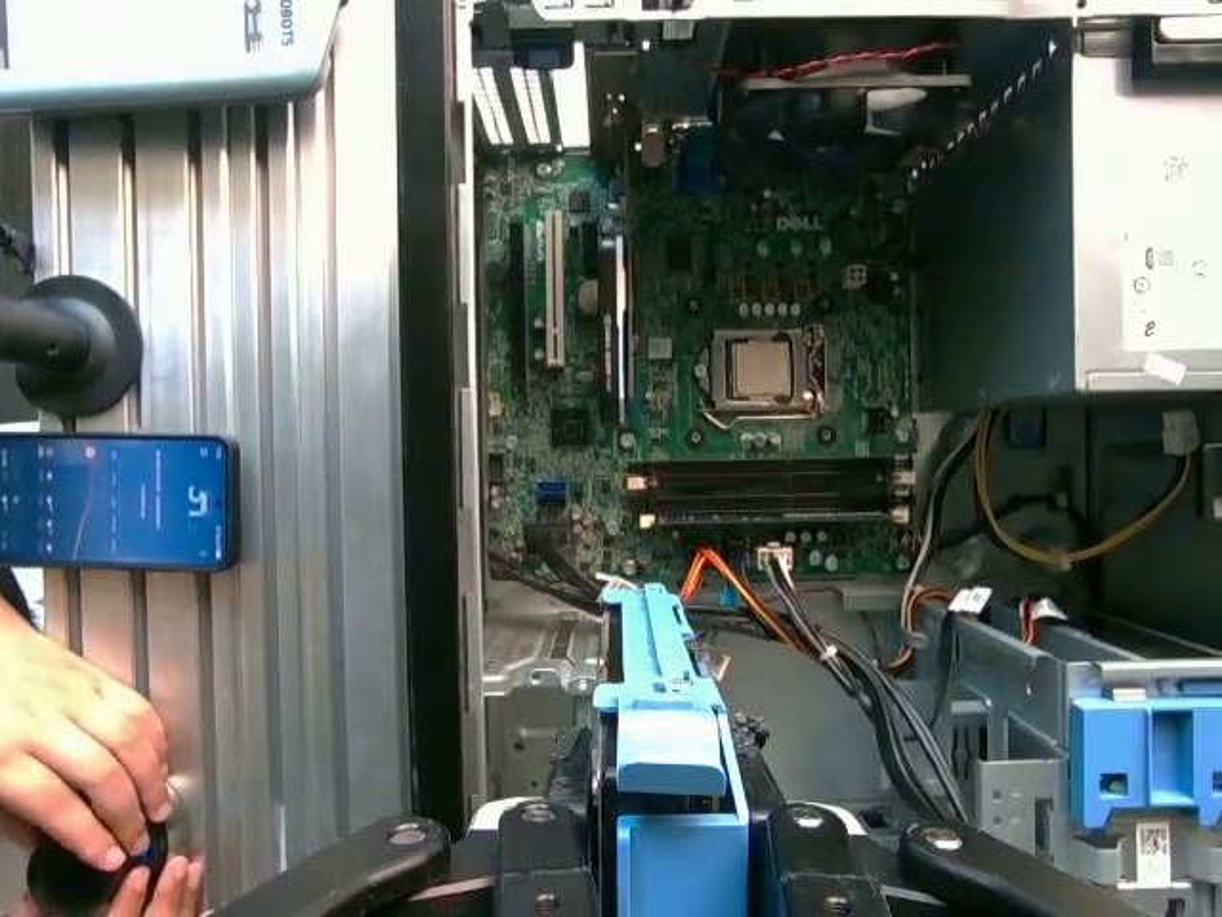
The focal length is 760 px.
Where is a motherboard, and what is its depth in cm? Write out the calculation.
Position in the image: (697, 339)
Opposite edges: (487, 370), (911, 364)
Span in pixels = sqrt((911 - 487)^2 + (370 - 364)^2) = 424 px
Real span: about 24.2 cm
Distance from the camera = focal length * real span / span in pixels = 760 * 24.2 / 424 = 43.4 cm
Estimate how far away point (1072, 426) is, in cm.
44.0
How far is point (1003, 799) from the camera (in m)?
0.288
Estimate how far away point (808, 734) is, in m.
0.455
